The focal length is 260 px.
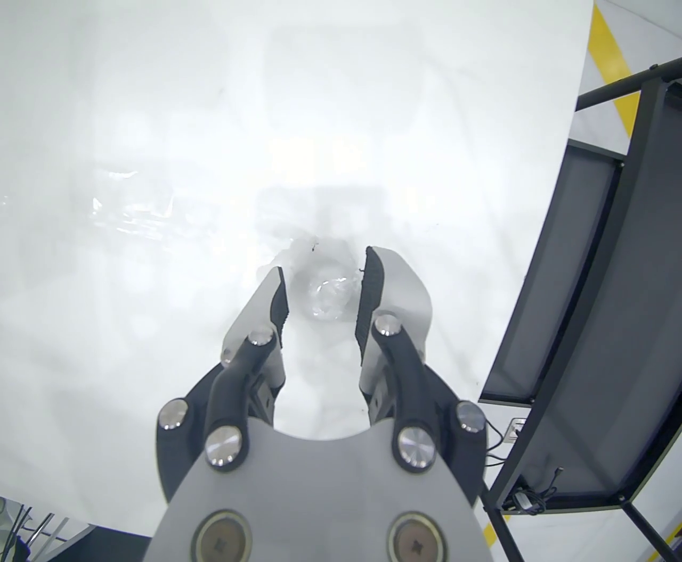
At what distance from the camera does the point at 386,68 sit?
10.8 cm

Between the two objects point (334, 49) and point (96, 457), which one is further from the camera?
point (96, 457)

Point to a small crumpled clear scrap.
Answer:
(326,297)

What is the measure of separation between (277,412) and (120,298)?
11.6cm

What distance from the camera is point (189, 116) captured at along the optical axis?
11.5 centimetres

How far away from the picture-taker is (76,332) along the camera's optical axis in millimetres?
148

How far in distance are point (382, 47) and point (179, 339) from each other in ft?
0.605

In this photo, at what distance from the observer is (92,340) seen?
15.0 cm

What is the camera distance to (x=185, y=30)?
0.104 metres

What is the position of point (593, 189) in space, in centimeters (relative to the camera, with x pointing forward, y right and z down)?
(63.2, 73.6, -23.2)

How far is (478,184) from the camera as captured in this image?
0.122m

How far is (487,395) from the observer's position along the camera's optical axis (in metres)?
0.818

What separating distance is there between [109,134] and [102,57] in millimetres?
36

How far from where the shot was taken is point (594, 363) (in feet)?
1.227

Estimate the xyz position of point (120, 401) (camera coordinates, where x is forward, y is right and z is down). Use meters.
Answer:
(0.163, -0.140, 0.086)

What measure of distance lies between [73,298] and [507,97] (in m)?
0.255

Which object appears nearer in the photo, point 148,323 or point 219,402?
point 219,402

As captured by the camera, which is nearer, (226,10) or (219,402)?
(219,402)
